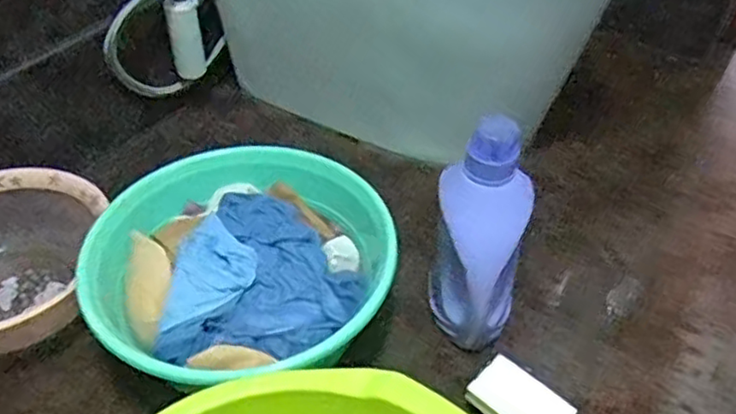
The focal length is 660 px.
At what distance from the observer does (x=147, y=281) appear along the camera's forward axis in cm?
84.2

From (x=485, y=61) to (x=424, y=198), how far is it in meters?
0.246

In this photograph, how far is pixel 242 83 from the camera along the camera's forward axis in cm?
125.6

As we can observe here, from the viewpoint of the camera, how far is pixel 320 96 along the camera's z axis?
1.212 meters

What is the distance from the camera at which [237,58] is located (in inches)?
48.14

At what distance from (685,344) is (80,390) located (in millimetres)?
796

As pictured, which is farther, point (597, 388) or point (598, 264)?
point (598, 264)

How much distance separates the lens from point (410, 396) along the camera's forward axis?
23.72 inches

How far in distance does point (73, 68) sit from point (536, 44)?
0.721m

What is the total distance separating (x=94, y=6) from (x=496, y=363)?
0.797 metres

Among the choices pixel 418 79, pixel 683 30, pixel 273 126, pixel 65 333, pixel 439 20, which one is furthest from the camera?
pixel 683 30

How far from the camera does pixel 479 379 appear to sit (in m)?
0.791

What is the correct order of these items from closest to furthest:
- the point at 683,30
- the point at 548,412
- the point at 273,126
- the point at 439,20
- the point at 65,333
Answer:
the point at 548,412 < the point at 65,333 < the point at 439,20 < the point at 273,126 < the point at 683,30

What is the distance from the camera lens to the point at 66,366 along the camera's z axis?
2.751 feet

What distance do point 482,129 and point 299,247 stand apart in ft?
0.973

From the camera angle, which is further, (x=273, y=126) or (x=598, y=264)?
(x=273, y=126)

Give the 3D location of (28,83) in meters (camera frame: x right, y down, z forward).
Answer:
(-0.513, -0.187, 0.992)

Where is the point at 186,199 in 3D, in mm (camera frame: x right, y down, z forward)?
(-261, -11, 950)

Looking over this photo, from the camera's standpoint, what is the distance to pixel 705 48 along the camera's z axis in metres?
1.530

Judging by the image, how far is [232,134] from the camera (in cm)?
127.5

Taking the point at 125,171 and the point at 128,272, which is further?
the point at 125,171

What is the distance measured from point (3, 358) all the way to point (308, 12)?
2.200 ft

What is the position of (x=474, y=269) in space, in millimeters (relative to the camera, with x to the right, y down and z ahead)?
(124, 73, 766)
